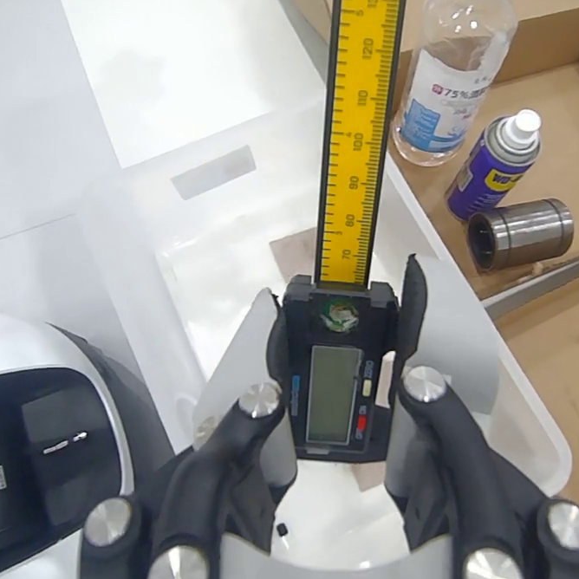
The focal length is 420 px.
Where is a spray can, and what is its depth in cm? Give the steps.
Location: (492, 165)
Edge pixels: (474, 145), (516, 182)
Size in the image = sqrt((516 - 474)^2 + (182 - 145)^2) = 56 px
Physical size: about 4.2 cm
Distance from the camera = focal length * physical size / size in the image = 420 * 4.2 / 56 = 31.5 cm
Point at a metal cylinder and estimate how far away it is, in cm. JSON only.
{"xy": [523, 230], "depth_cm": 32.9}
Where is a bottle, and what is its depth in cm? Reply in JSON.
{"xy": [458, 59], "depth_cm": 27.6}
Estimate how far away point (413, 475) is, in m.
0.087
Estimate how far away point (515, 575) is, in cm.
5.7
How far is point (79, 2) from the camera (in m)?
0.418
